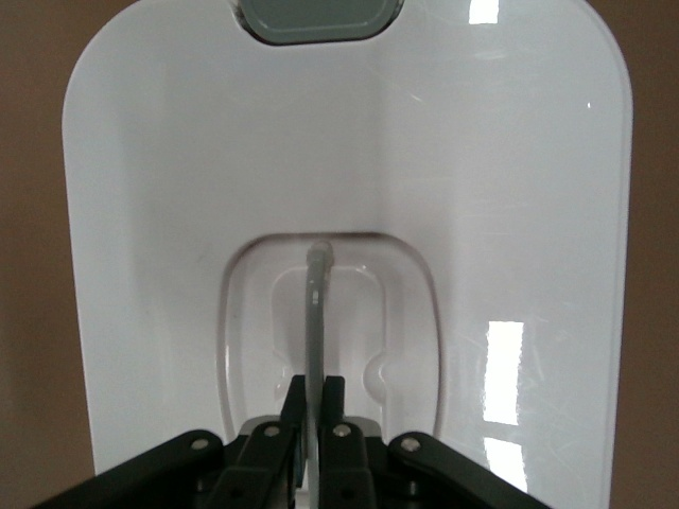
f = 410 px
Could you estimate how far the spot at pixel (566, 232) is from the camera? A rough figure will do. About 0.16 m
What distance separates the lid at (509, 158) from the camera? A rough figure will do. About 0.16 m
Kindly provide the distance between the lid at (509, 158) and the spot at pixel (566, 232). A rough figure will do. About 0.04 m
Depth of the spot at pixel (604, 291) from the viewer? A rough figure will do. About 0.16 m
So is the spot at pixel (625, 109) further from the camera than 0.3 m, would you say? No
